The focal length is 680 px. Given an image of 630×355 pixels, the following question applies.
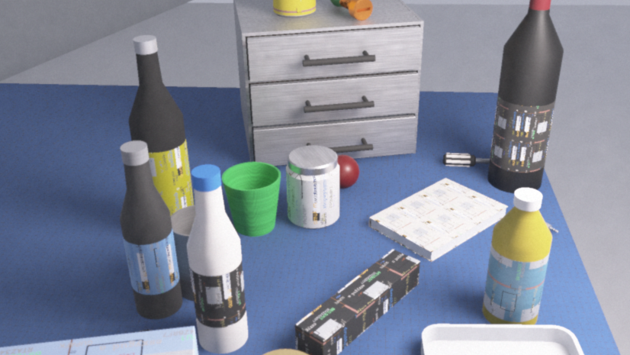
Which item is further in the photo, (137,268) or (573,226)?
(573,226)

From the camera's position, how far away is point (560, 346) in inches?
31.62

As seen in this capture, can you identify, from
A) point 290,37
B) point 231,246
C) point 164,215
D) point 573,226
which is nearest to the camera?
point 231,246

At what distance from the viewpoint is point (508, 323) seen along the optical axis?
0.828m

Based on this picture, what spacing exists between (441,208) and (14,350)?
68.8 cm

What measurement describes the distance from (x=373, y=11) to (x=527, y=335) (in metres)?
0.625

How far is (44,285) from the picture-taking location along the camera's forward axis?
0.925 meters

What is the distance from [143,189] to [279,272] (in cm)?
24.6

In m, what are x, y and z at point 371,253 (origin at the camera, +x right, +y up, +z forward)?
(0.081, -0.110, 0.977)

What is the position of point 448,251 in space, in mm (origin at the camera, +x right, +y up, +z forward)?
(193, -107, 979)

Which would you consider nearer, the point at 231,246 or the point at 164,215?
the point at 231,246

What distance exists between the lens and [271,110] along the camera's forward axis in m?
1.149

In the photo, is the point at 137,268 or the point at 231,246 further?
the point at 137,268

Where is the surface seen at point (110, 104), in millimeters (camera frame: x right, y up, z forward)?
(-447, 158, 1474)

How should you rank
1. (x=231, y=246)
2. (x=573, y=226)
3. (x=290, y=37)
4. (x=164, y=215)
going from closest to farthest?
(x=231, y=246)
(x=164, y=215)
(x=290, y=37)
(x=573, y=226)

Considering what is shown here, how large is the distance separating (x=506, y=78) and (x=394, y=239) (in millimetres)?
304

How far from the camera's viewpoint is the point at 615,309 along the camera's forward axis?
2.071 meters

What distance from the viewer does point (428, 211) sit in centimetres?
104.1

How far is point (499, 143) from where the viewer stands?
1098 mm

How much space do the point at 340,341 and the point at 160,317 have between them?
23.6 cm

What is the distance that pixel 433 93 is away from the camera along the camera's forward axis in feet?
4.911

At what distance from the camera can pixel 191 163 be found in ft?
4.029

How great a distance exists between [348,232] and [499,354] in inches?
12.20
